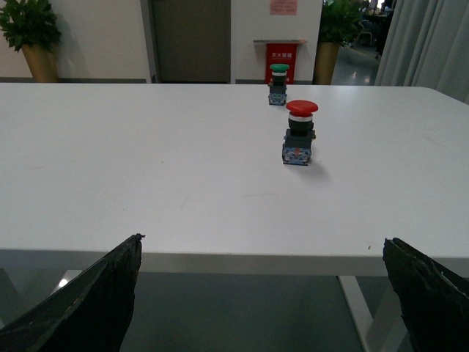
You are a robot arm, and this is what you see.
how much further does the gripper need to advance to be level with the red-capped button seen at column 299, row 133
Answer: Around 0.254 m
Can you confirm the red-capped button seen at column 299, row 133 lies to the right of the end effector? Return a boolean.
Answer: True
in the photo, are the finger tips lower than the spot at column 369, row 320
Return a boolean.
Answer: False
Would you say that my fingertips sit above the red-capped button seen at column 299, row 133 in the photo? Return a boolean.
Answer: False
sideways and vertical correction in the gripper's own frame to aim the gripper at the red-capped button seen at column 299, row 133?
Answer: Right 0.068 m and down 0.057 m
